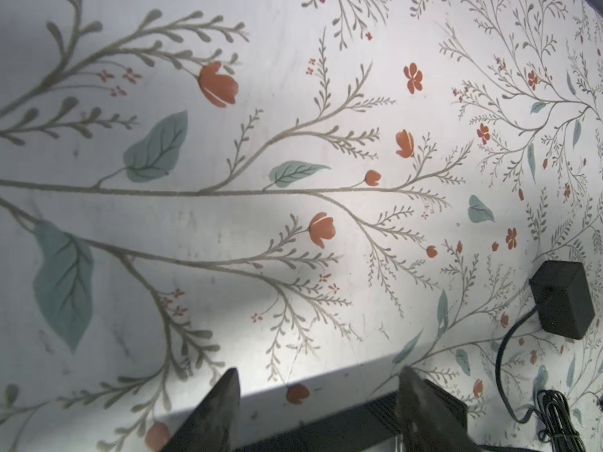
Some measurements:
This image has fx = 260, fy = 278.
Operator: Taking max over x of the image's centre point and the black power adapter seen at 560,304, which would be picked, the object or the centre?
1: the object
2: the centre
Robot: 1: the object
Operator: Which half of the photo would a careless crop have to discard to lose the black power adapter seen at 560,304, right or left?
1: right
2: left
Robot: 1: right
